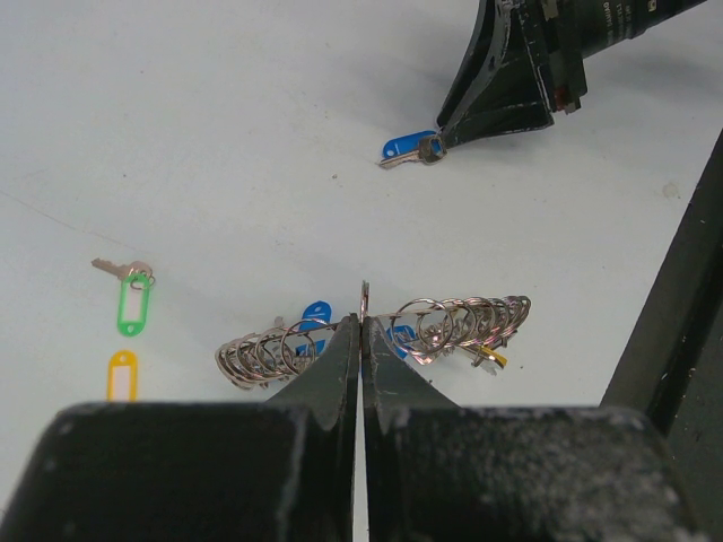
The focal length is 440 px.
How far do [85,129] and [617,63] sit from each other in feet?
1.532

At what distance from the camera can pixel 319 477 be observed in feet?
0.162

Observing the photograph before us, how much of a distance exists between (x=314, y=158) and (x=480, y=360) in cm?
20.7

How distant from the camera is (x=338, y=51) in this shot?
1.292 ft

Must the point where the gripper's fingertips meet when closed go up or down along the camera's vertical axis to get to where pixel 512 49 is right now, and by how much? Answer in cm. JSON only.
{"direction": "up", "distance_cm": 15.5}

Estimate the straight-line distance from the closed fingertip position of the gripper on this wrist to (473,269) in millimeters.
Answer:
198

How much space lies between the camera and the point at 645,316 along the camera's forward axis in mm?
314

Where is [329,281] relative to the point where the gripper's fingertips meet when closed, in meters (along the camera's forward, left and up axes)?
(0.185, 0.025, 0.012)

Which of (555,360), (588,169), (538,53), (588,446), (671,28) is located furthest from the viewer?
(671,28)

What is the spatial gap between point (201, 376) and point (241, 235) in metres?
0.112

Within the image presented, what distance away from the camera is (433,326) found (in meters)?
0.317

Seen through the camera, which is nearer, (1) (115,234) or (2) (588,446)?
(2) (588,446)

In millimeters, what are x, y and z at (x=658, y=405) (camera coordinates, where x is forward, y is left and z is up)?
(298, -200, -90)

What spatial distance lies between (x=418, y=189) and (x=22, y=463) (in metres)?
0.355

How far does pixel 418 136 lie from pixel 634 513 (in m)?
0.354

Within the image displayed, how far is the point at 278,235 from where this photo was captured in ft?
1.144

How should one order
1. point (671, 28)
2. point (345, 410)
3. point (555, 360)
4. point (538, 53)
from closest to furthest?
1. point (345, 410)
2. point (538, 53)
3. point (555, 360)
4. point (671, 28)

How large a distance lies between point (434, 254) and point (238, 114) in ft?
0.693

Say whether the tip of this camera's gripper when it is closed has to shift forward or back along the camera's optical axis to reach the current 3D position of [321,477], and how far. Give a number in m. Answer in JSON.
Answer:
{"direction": "back", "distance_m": 0.098}

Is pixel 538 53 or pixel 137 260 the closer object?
pixel 538 53

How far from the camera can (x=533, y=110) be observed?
30.9 cm

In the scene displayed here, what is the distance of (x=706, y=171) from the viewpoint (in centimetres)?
34.2

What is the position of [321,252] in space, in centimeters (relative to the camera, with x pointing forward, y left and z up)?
(34.2, 3.4, 1.7)

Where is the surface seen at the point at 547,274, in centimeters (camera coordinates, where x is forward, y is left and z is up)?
(32.3, -13.4, 0.0)

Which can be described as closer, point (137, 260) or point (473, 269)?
point (473, 269)

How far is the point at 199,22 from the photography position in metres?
0.417

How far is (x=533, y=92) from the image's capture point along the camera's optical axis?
29.7cm
